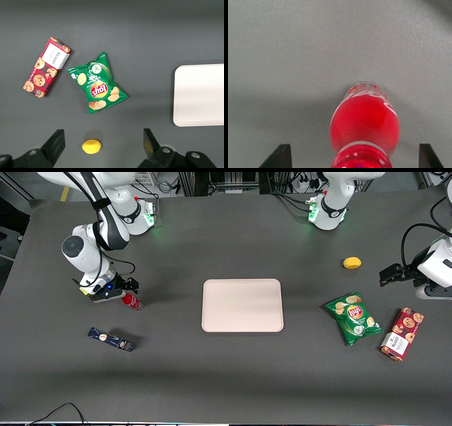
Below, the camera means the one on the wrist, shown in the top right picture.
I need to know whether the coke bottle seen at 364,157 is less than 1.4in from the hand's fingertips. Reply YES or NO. NO
